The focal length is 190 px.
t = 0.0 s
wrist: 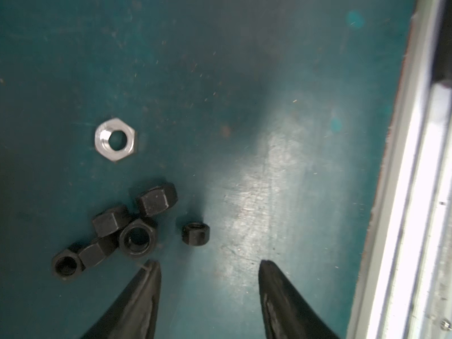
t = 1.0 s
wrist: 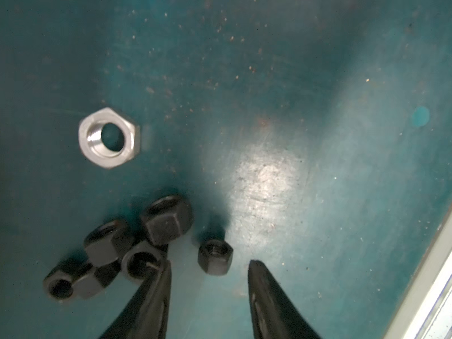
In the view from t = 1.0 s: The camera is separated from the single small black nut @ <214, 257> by 10.0 centimeters.
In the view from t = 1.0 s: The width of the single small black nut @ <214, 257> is 1.9 centimeters.
